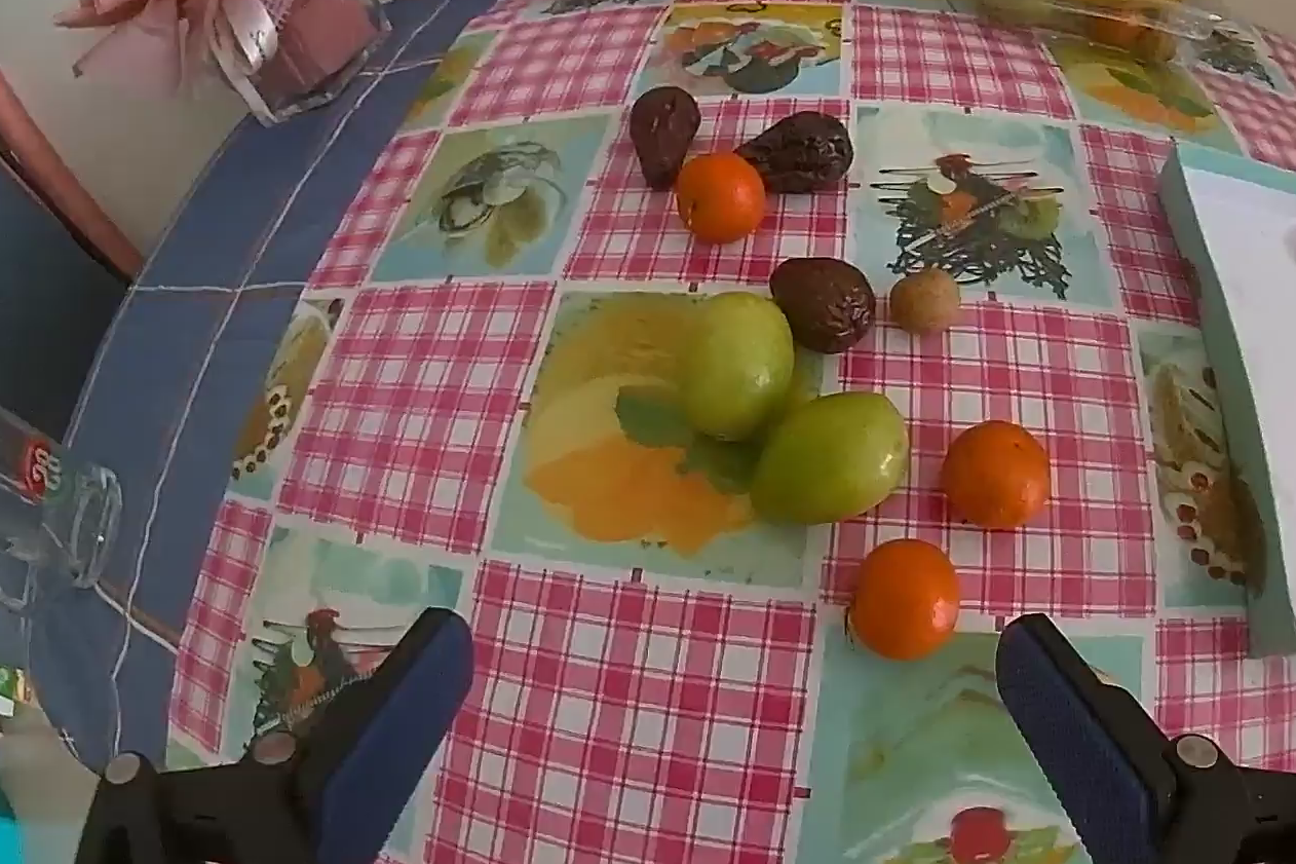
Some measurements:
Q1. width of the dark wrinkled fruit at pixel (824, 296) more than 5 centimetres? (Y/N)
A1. N

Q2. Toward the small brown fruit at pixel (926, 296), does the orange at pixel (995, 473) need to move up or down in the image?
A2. up

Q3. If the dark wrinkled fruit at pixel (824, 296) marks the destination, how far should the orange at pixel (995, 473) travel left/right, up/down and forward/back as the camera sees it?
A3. left 4.8 centimetres / up 5.9 centimetres / forward 3.4 centimetres

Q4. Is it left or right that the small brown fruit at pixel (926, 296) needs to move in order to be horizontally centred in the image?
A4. left

